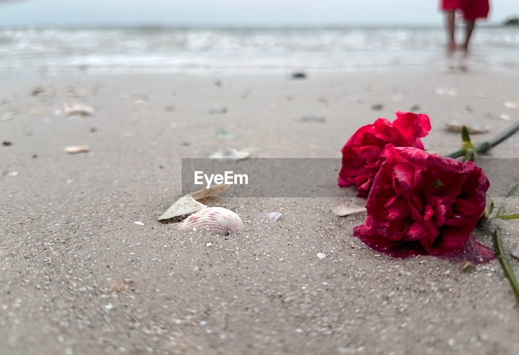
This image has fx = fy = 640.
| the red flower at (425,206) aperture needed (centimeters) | 5.0 |
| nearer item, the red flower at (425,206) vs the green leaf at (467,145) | red flower |
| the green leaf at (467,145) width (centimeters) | 0.6 |
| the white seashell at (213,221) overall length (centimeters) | 3.3 |
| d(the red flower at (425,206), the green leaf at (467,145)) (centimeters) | 7.8 |
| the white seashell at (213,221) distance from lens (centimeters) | 32.9 |
